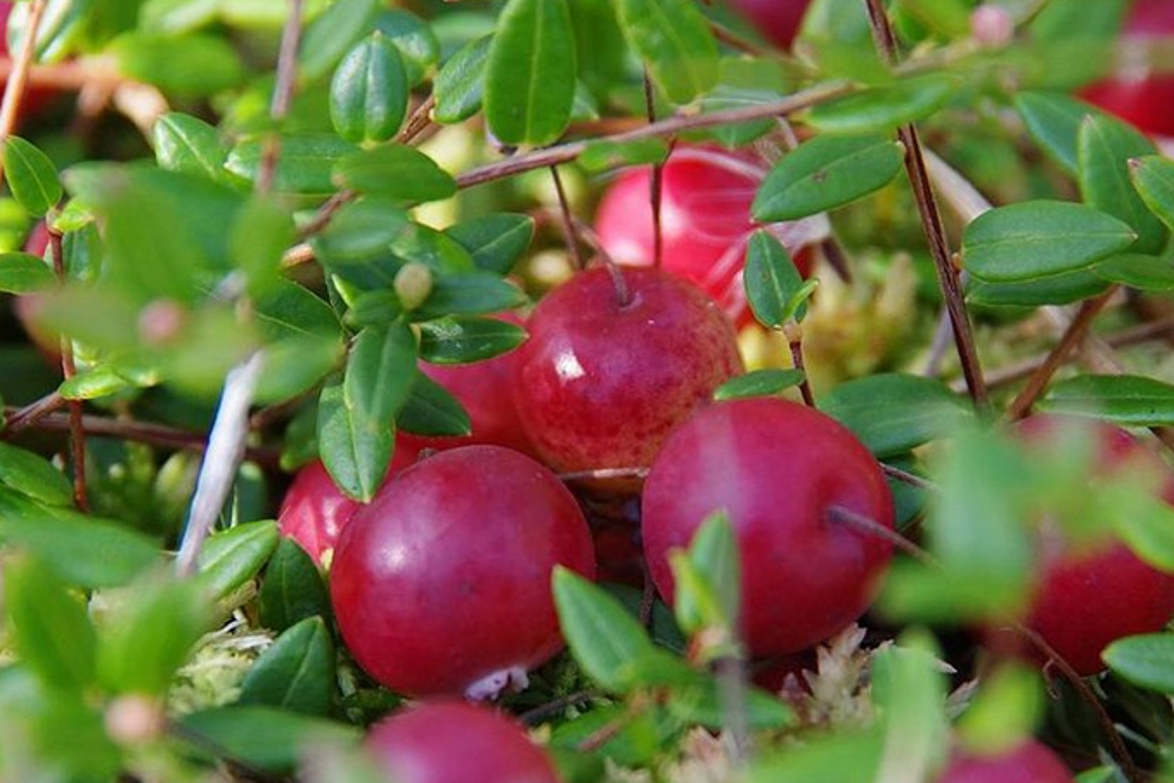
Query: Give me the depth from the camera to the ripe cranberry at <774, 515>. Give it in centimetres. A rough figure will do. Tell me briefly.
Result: Depth: 12 centimeters.
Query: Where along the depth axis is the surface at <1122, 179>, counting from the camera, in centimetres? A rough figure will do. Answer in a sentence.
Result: It's 14 centimeters away.
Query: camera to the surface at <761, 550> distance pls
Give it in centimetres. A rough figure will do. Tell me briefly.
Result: Looks like 12 centimeters.
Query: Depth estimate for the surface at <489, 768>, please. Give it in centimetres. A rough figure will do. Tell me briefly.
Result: 10 centimeters from the camera.
